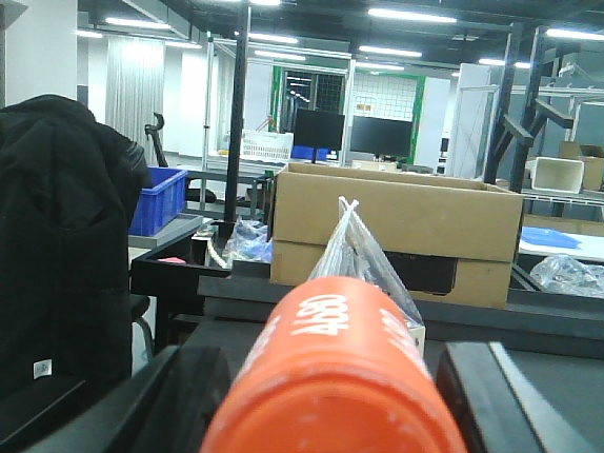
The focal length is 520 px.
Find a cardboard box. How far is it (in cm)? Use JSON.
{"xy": [447, 232], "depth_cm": 95.1}
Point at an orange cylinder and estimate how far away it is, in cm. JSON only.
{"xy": [333, 416], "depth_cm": 7.9}
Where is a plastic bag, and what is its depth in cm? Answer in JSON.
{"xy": [560, 273], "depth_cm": 160.1}
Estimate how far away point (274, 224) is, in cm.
93.5
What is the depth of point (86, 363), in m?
1.00
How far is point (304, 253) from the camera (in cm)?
95.6
